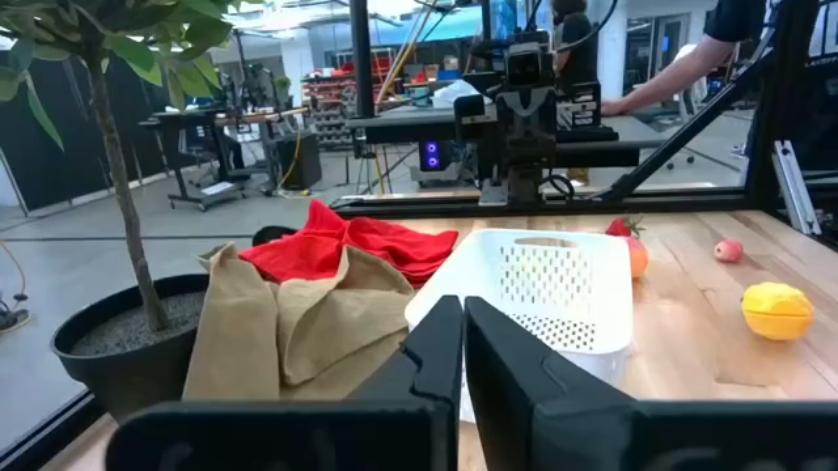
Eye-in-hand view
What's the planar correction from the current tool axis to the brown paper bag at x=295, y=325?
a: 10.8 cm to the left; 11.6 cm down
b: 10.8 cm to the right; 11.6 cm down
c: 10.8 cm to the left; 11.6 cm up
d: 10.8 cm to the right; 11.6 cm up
a
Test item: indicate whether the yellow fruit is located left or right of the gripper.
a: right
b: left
a
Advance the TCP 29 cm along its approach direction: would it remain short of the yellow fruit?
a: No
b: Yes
a
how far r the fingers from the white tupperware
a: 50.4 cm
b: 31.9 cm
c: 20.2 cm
b
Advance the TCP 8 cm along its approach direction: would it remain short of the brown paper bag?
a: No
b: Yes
b
